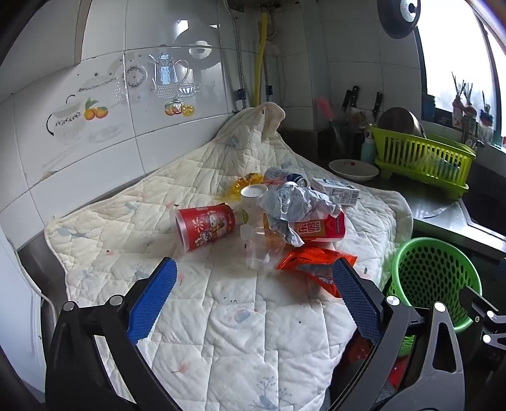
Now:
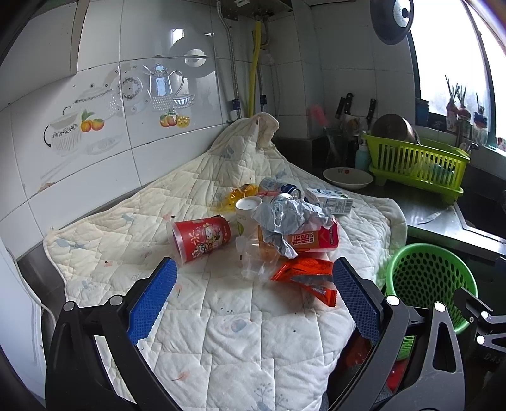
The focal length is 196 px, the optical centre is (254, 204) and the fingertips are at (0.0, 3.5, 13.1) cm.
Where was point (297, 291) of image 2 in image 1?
[302, 281]
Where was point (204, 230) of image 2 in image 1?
[208, 218]
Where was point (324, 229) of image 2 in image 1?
[331, 217]
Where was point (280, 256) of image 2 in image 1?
[286, 245]
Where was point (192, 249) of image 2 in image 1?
[195, 236]
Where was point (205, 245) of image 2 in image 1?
[209, 233]
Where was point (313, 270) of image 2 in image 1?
[319, 259]
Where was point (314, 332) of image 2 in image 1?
[320, 324]
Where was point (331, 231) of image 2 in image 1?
[338, 220]
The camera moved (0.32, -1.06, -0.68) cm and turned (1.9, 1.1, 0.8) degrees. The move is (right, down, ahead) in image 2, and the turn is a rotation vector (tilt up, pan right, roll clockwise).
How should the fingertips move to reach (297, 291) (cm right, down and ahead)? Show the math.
In image 1: (302, 281)
Lens distortion: small
Corrected for the turn = (302, 281) rotated by (-1.9, -1.1, -0.8) degrees = (300, 288)
Parallax in x = 300 − 297 = 3 px, too small to triangulate
Depth by eye ≈ 27.7 cm
Right of the camera ≈ 6.6 cm
Down from the camera ≈ 13.5 cm
Offset = (right, down, depth) − fingertips = (6.6, 13.5, 27.7) − (0.0, 3.5, 13.1) = (6.6, 10.0, 14.6) cm
Between the fingers? no
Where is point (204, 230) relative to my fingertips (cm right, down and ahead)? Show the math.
In image 1: (208, 218)
Lens distortion: small
Corrected for the turn = (208, 218) rotated by (-1.9, -1.1, -0.8) degrees = (204, 225)
Parallax in y = 225 − 230 = -5 px, too small to triangulate
Depth by eye ≈ 35.2 cm
Right of the camera ≈ -9.2 cm
Down from the camera ≈ 4.9 cm
Offset = (right, down, depth) − fingertips = (-9.2, 4.9, 35.2) − (0.0, 3.5, 13.1) = (-9.2, 1.4, 22.1) cm
Between the fingers? no
